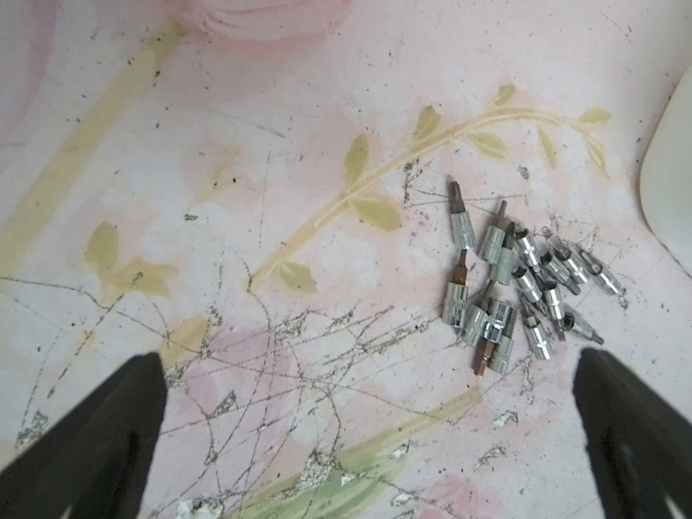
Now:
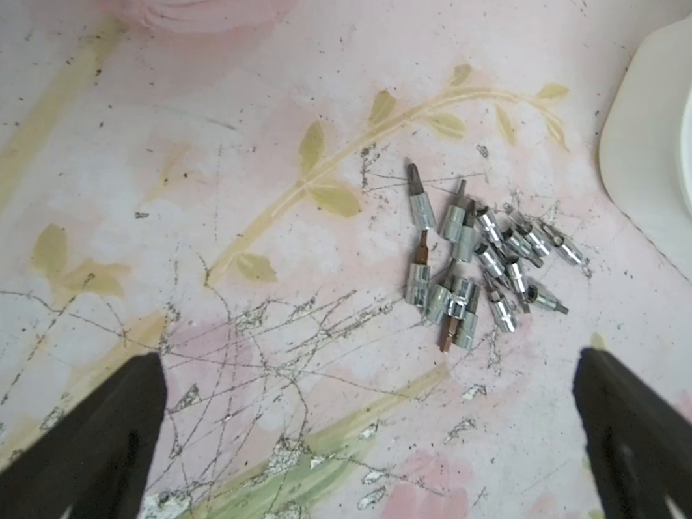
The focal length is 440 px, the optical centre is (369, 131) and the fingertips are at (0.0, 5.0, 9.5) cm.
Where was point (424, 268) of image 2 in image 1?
[461, 288]
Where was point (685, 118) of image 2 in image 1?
out of view
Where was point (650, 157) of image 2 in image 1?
out of view
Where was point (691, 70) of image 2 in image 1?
out of view
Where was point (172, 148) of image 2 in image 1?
[223, 153]
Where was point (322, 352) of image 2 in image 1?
[357, 367]
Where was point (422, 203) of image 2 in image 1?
[462, 222]
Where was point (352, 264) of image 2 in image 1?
[391, 279]
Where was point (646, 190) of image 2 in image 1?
[688, 221]
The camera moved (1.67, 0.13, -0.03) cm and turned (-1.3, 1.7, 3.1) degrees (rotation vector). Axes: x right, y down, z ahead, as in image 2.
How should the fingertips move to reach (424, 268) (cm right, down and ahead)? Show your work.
Match in image 1: (461, 288)
Lens distortion: small
Corrected for the turn = (461, 288) rotated by (1.3, -1.7, -3.1) degrees = (455, 271)
Shift in x = 455 - 424 = 31 px
Pixels from centre = 455 - 369 = 86 px
Depth = (focal length · move right - pixels from centre · move ahead) / shift = (440 · 1.67 - 86 · (-0.03)) / 31 = (734.8 - (-2.58)) / 31 = 737.38 / 31 = 23.8 cm
Right of the camera ≈ 2.9 cm
Down from the camera ≈ 7.0 cm
From the fingertips = (right, down, depth) - fingertips = (2.9, 7.0, 23.8) - (0.0, 5.0, 9.5) = (2.9, 2.0, 14.3) cm
Between the fingers? no
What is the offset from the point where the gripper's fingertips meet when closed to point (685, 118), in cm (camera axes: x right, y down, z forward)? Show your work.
Match in image 1: out of view, so can't triangulate
Estimated depth ≈ 24.3 cm
Right of the camera = (x - centre x) · depth / focal length = (685 - 369) · 24.3 / 440 = 17.5 cm
Down from the camera = (y - centre y) · depth / focal length = (118 - 131) · 24.3 / 440 = -0.7 cm
From the fingertips = (right, down, depth) - fingertips = (17.5, -0.7, 24.3) - (0.0, 5.0, 9.5) = (17.5, -5.7, 14.8) cm
Between the fingers? no
